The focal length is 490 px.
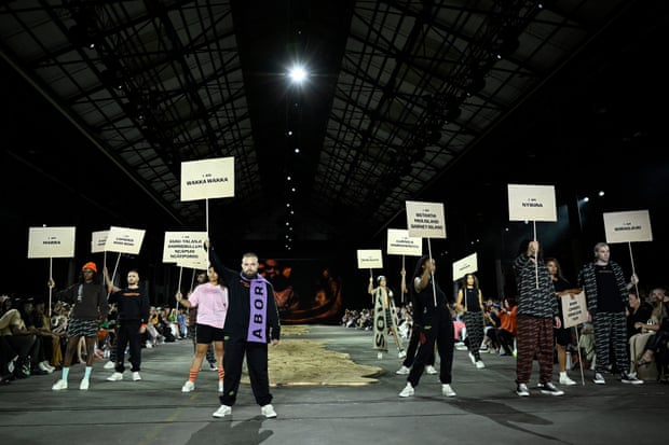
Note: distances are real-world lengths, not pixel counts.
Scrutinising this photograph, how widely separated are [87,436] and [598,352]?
5.89 meters

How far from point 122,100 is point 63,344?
833 centimetres

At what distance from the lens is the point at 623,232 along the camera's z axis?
742 centimetres

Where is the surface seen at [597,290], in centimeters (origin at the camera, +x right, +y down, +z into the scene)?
(344, 89, 639)

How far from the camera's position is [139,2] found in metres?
11.9

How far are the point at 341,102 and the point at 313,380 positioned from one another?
613 inches

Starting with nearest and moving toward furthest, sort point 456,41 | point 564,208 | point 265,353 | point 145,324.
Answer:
point 265,353 < point 145,324 < point 456,41 < point 564,208

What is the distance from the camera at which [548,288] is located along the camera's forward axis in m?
5.39

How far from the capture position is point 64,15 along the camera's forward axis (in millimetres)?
10641

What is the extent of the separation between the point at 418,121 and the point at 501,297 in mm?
8627

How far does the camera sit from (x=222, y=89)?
18.6 metres

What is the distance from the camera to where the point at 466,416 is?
13.9 ft

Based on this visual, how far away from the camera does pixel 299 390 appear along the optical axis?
5840mm

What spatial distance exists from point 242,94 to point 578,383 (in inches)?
650

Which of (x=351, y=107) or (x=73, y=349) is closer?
(x=73, y=349)

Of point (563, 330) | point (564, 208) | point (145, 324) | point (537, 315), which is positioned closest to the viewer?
point (537, 315)

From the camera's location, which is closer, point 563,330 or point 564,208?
point 563,330

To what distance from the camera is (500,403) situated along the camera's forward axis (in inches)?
192

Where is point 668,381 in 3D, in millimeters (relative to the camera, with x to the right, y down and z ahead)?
(4200, 2008, 6129)

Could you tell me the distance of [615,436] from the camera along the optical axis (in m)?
3.47

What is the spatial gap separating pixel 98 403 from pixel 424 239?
23.2 metres

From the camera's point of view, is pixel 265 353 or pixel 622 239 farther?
pixel 622 239

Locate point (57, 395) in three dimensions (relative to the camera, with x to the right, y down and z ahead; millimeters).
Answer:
(-3298, 2070, 5809)
